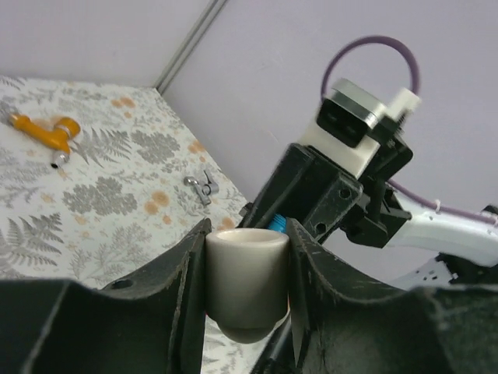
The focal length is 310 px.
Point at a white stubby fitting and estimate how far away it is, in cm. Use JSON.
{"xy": [246, 259], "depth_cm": 10.9}
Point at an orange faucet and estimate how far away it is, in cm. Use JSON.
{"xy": [56, 139], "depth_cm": 52.8}
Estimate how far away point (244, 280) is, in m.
0.109
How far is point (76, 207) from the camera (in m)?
0.501
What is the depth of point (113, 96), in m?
0.753
